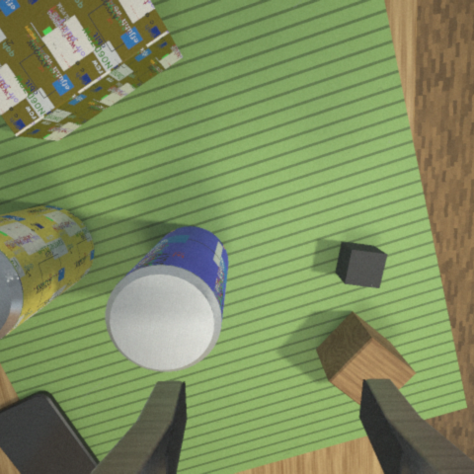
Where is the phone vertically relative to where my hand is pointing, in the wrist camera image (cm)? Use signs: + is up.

-19.0

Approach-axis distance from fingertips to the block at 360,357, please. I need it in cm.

13.8

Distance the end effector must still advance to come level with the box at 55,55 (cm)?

14.1

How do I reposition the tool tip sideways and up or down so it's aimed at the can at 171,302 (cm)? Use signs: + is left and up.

[+5.0, +0.4]

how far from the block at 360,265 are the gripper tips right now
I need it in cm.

18.4

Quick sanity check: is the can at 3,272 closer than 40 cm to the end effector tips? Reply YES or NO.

YES

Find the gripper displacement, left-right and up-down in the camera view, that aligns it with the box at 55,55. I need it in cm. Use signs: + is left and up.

[+13.0, +14.4]

